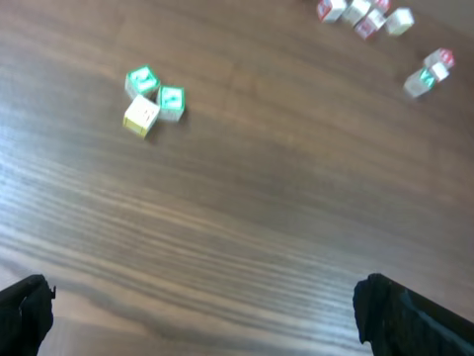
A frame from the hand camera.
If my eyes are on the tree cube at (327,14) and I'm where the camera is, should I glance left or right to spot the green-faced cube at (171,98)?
left
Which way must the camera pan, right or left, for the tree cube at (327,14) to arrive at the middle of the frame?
right
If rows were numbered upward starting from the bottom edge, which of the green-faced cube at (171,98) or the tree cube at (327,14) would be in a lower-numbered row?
the green-faced cube
